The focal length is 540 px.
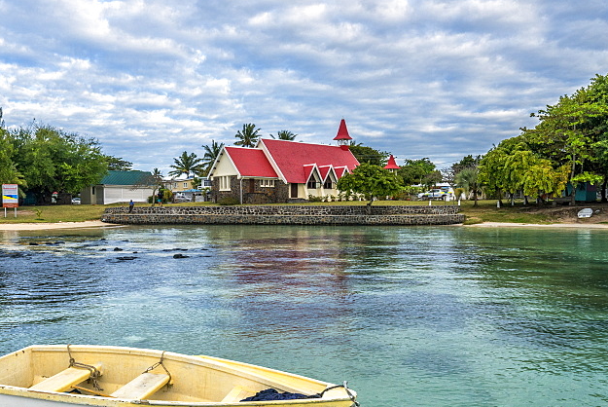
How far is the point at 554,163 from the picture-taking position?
194ft

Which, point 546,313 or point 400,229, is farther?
point 400,229

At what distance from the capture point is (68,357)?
7656 millimetres

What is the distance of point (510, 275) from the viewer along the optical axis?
77.2 feet

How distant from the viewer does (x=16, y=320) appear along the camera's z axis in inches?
537

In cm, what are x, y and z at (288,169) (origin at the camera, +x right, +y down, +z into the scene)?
(-213, -420, 6911)

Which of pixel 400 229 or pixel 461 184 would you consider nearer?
pixel 400 229

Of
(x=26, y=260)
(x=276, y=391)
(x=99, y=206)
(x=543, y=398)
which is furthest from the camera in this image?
(x=99, y=206)

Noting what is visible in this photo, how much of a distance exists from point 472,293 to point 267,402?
47.8 feet

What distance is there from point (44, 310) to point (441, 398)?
11461 millimetres

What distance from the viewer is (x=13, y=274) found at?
21.9 meters

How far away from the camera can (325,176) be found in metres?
72.1

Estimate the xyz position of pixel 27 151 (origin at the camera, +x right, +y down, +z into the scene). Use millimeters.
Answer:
(-36634, -6945, 68220)

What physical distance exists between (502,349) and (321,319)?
14.7 feet

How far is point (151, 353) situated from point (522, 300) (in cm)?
1393

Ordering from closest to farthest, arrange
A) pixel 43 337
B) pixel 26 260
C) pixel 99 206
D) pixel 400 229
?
pixel 43 337 < pixel 26 260 < pixel 400 229 < pixel 99 206

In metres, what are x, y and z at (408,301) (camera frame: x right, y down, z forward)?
(3.20, 3.09, 17.43)

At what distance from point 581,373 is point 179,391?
760 centimetres

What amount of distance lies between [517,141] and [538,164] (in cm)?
591

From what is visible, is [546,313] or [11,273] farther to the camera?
[11,273]

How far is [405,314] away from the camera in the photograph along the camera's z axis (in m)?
15.4

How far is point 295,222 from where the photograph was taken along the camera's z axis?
185 ft

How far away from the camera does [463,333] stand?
1351cm
